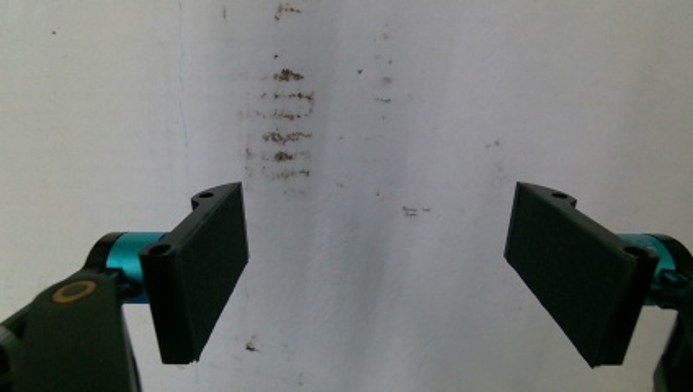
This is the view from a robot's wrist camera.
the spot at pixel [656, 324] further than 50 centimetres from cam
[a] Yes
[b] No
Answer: b
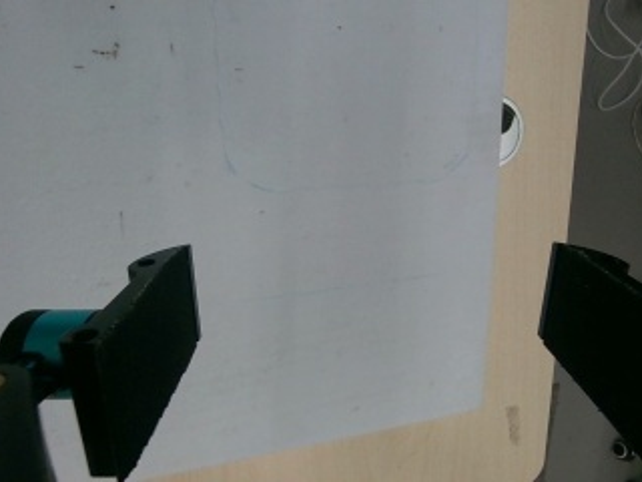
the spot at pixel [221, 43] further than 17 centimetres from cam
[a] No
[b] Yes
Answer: b
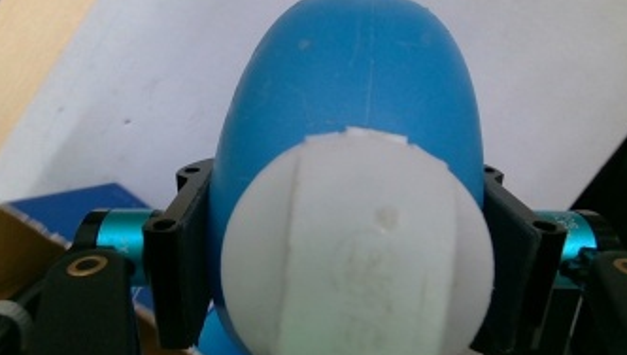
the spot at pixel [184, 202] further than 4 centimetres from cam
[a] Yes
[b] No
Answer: a
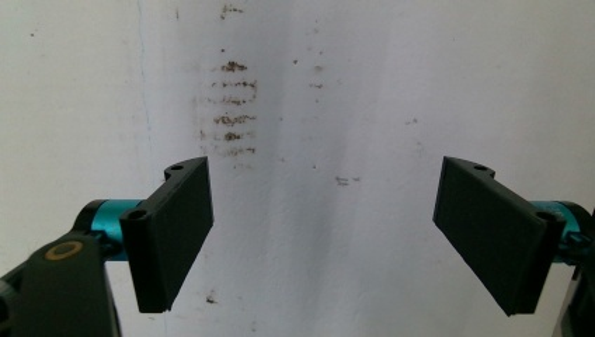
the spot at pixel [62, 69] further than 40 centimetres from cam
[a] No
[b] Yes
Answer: a
